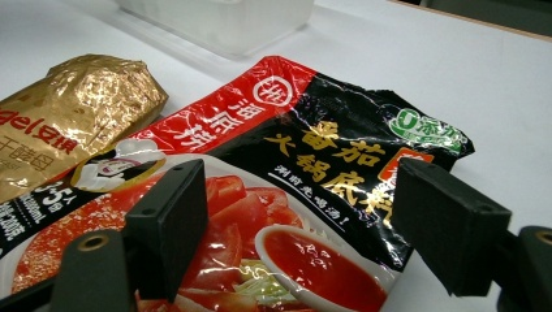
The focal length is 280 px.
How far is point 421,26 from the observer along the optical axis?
0.331 meters

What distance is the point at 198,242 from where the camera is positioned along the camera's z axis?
95 mm

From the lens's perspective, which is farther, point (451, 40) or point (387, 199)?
point (451, 40)

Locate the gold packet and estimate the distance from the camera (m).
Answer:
(72, 111), 0.163 m

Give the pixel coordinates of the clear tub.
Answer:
(215,20)

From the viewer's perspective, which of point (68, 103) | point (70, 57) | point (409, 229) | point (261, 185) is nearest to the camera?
point (409, 229)

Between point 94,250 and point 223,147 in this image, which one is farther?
point 223,147

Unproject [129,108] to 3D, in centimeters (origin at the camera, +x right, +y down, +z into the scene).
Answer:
(-9.2, -3.0, 17.7)

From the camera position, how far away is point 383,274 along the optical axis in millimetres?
104

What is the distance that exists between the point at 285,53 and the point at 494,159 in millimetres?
192

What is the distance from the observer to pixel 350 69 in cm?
26.2

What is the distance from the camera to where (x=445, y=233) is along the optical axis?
0.070 metres

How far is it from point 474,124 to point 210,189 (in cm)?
20.7

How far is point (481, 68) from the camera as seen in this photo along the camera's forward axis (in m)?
0.270

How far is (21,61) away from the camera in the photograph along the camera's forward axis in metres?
0.254

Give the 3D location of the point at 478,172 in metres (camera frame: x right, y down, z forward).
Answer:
(0.131, 0.011, 0.181)

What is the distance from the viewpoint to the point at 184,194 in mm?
73

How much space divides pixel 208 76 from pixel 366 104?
141 millimetres

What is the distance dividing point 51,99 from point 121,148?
0.224ft

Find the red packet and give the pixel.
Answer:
(287, 176)
